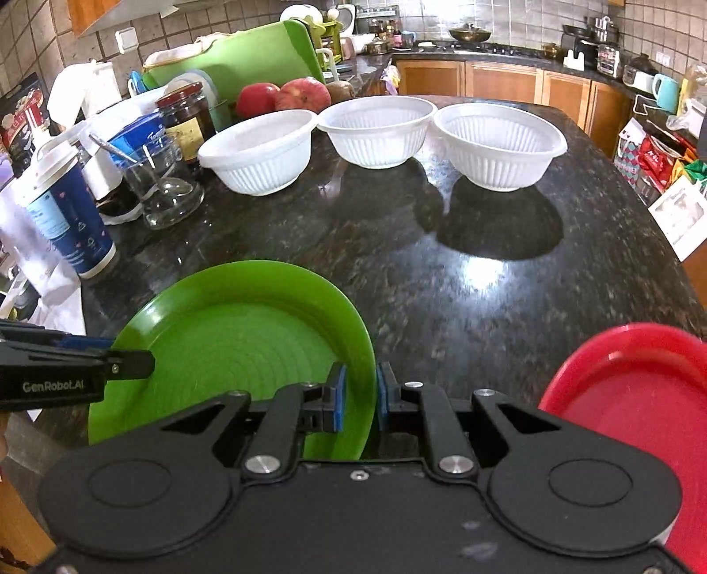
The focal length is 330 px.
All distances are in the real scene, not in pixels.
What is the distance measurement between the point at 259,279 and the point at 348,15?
294.4 centimetres

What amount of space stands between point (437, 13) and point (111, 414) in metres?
3.36

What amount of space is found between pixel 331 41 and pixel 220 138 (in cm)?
209.9

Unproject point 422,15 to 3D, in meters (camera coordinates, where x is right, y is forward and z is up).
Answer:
(0.521, 2.172, 2.507)

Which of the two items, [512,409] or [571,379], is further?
[571,379]

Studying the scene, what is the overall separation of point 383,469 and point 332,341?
112 millimetres

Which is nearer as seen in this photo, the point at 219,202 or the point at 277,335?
the point at 277,335

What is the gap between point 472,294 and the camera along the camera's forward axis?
21.0 centimetres

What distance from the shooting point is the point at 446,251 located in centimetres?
24.0

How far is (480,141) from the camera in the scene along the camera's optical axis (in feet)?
1.02

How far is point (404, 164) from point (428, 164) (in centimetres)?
2.5

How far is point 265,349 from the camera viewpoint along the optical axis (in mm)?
170

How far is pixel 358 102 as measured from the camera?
34.0cm

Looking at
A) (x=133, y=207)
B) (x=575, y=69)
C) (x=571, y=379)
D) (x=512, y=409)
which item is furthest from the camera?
(x=575, y=69)

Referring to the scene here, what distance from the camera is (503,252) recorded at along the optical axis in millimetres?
234

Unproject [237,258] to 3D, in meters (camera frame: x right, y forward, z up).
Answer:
(-0.107, 0.262, 0.028)

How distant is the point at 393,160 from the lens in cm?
31.0

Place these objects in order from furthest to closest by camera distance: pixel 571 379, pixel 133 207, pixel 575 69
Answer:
pixel 575 69 > pixel 133 207 > pixel 571 379

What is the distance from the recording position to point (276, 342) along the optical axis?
171mm

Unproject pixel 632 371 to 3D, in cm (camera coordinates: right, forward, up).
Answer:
(17.0, 15.5, -5.1)

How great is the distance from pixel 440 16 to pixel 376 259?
10.477 ft

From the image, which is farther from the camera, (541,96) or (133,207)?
(541,96)

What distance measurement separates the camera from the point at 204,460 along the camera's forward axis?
5.2 centimetres
